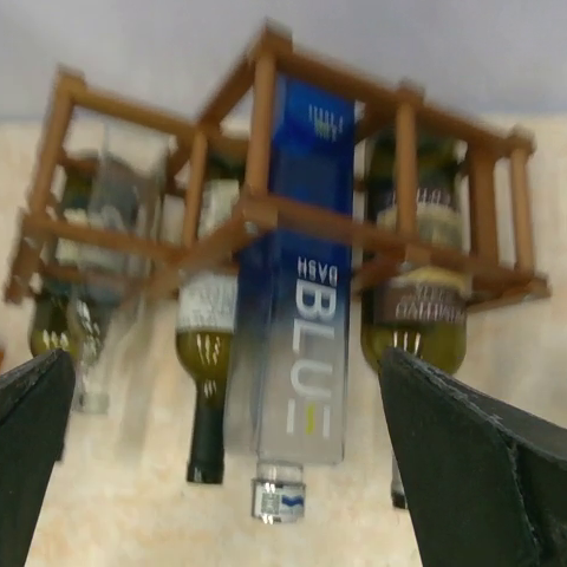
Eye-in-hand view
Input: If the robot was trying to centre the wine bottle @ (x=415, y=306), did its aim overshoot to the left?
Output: yes
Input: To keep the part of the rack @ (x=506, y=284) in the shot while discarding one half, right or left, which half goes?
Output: left
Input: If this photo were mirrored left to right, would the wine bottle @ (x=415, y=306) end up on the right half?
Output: no
